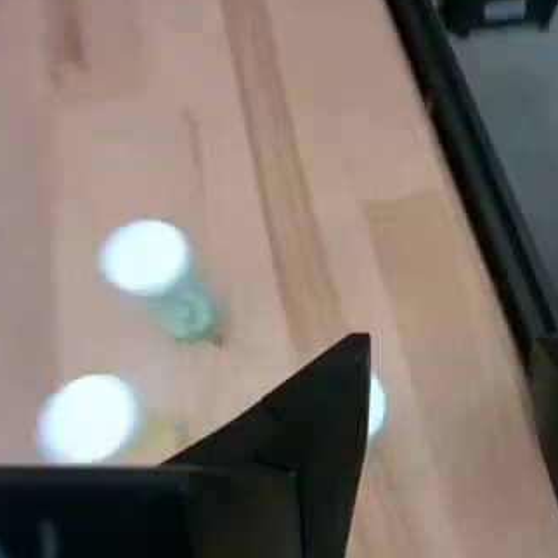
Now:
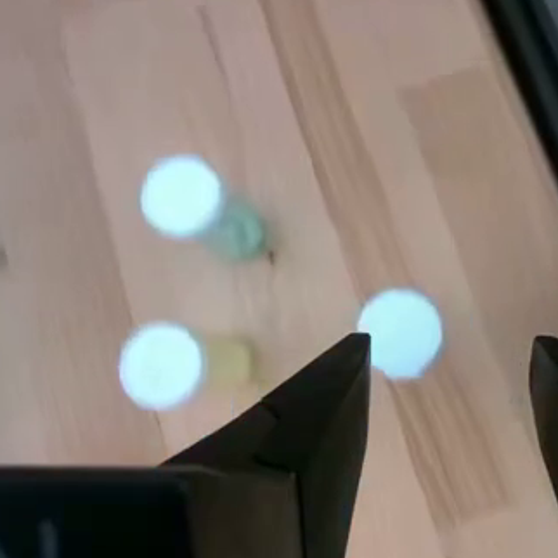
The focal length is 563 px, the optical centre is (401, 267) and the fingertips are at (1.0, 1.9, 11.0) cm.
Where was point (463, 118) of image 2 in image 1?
[417, 233]
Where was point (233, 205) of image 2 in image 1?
[191, 282]
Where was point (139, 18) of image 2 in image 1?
[130, 114]
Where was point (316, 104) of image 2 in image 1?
[283, 207]
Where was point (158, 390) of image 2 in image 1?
[81, 445]
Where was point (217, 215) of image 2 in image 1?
[178, 280]
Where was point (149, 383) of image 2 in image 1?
[72, 437]
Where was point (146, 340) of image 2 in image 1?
[76, 389]
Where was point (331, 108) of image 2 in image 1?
[297, 211]
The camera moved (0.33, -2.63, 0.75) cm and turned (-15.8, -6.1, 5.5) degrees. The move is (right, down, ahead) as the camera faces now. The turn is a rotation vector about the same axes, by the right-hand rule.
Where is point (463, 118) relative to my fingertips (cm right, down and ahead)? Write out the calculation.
Same point in image 1: (417, 233)
Lens distortion: small
Without the rotation = (417, 233) rotated by (15.8, 6.1, -5.5) degrees = (469, 65)
Shift in y = 65 - 118 = -53 px
Pixels from centre = 65 - 267 = -202 px
Depth = (focal length * move down - pixels from centre * move ahead) / shift = (563 * (-2.63) - (-202) * 0.75) / (-53) = (-1480.69 - (-151.5)) / (-53) = -1329.19 / (-53) = 25.1 cm
Right of the camera = (x - centre x) * depth / focal length = (463 - 401) * 25.1 / 563 = 2.8 cm
Down from the camera = (y - centre y) * depth / focal length = (118 - 267) * 25.1 / 563 = -6.6 cm
From the fingertips = (right, down, depth) - fingertips = (2.8, -6.6, 25.1) - (1.0, 1.9, 11.0) = (1.8, -8.5, 14.1) cm
Between the fingers? no
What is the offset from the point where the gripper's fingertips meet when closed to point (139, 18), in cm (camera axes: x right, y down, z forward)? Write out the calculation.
Same point in image 1: (130, 114)
Lens distortion: small
Without the rotation = (130, 114) rotated by (15.8, 6.1, -5.5) degrees = (153, -31)
Shift in y = -31 - 18 = -49 px
Pixels from centre = -31 - 267 = -298 px
Depth = (focal length * move down - pixels from centre * move ahead) / shift = (563 * (-2.63) - (-298) * 0.75) / (-49) = (-1480.69 - (-223.5)) / (-49) = -1257.19 / (-49) = 25.7 cm
Right of the camera: about -12.1 cm
Down from the camera: about -11.5 cm
From the fingertips = (right, down, depth) - fingertips = (-12.1, -11.5, 25.7) - (1.0, 1.9, 11.0) = (-13.1, -13.4, 14.7) cm
Between the fingers? no
